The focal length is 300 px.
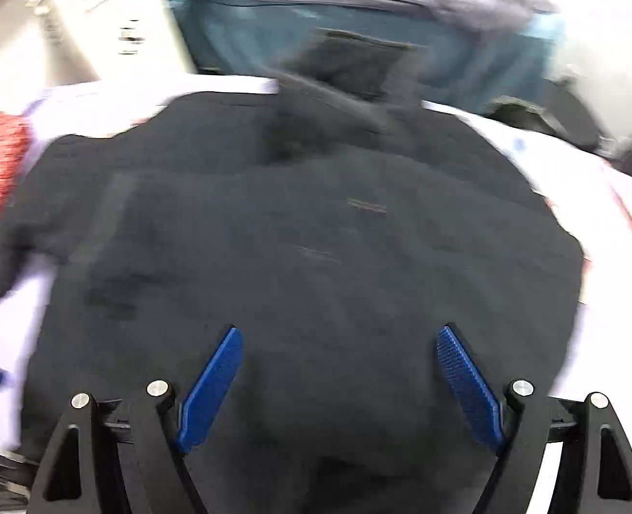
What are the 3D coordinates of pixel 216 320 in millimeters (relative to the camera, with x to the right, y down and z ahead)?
(-55, 35, 155)

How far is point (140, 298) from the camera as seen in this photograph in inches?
6.36

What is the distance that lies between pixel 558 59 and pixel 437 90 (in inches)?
12.29

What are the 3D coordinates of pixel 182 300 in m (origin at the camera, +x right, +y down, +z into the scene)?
(-0.079, 0.026, 0.163)

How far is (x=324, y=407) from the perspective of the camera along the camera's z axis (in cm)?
13.0

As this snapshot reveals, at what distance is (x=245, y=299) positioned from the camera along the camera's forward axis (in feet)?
0.527

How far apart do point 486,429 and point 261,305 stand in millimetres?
124

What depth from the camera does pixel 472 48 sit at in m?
0.428

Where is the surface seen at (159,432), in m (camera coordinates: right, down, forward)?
(-0.039, 0.043, 0.057)

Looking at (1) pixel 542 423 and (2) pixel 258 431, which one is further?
(2) pixel 258 431

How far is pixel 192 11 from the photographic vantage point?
88.2 cm

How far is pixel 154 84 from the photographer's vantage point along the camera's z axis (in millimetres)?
427

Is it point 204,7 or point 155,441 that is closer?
point 155,441

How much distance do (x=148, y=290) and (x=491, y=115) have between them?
0.762 m

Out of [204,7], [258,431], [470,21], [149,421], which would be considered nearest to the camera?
[149,421]

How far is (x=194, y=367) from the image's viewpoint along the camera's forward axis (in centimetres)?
8.8

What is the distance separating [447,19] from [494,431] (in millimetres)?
653

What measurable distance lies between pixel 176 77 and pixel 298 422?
0.568 metres

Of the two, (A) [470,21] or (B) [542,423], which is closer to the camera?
(B) [542,423]

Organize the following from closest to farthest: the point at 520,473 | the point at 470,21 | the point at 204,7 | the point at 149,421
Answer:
the point at 520,473
the point at 149,421
the point at 470,21
the point at 204,7

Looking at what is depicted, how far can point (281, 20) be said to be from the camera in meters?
0.728

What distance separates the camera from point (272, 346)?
14.6 cm

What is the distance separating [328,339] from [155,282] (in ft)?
0.363
